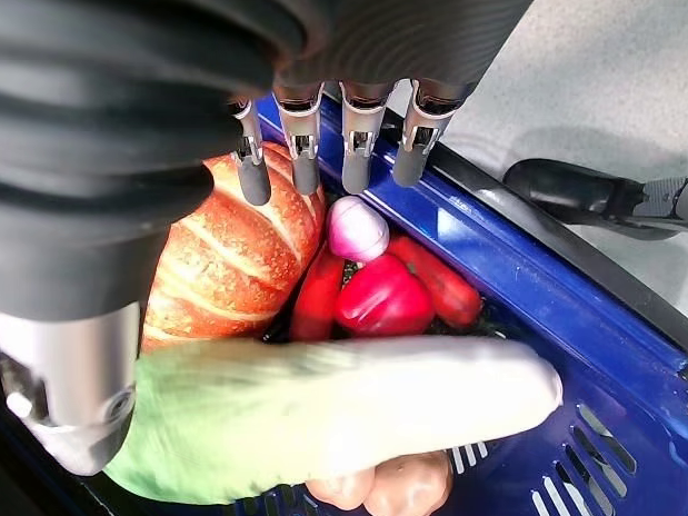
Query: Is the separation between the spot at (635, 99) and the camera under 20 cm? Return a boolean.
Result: False
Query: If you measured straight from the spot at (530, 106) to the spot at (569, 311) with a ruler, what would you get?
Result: About 44.8 cm
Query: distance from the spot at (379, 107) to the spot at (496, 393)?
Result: About 19.8 cm
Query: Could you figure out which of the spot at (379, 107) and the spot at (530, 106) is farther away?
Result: The spot at (530, 106)
